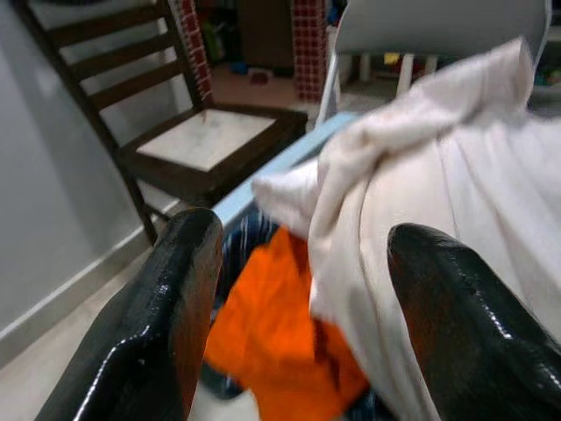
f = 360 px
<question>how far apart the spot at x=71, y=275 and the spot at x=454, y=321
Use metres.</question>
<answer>I get 1.203 metres.</answer>
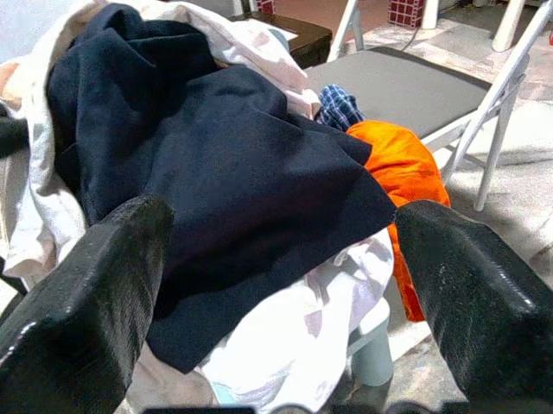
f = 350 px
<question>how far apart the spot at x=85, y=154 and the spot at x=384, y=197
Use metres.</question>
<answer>I get 0.196 metres.</answer>
